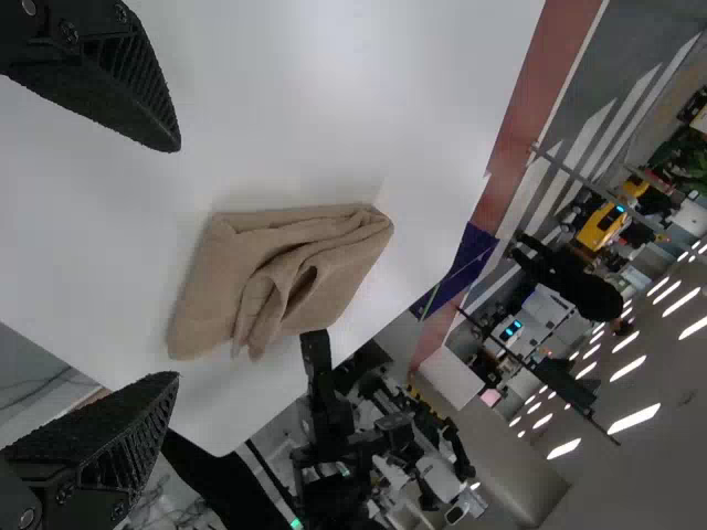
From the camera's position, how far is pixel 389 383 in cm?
351.0

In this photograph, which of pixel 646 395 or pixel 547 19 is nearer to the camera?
pixel 547 19

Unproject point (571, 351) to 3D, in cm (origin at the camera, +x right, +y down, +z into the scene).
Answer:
(469.7, 195.3, 925.6)

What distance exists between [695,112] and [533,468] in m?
6.142

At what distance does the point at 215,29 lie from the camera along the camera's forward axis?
0.254 meters

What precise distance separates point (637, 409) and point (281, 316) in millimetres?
6849

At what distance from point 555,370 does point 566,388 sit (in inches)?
8.91

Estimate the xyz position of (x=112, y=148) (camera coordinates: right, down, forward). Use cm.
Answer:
(-14.5, -6.8, 25.9)

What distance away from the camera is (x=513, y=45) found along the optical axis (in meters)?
0.496

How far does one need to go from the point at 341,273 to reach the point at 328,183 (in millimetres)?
173

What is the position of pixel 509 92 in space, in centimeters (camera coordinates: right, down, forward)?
(20.6, -22.2, 56.7)

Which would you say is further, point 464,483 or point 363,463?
point 464,483

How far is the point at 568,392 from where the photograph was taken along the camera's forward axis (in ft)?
16.175

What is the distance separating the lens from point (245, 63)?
0.282m

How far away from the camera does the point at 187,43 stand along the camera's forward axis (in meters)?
0.248

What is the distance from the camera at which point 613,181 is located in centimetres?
715.1

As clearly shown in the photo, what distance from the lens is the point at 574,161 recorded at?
4804mm

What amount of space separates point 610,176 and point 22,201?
778.0cm

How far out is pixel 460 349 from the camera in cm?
817.9

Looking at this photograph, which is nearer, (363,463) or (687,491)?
(363,463)

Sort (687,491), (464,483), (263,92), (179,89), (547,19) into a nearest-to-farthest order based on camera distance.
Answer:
(179,89)
(263,92)
(547,19)
(464,483)
(687,491)

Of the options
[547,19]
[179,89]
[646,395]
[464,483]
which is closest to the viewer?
[179,89]

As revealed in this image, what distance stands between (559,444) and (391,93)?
7.892 metres
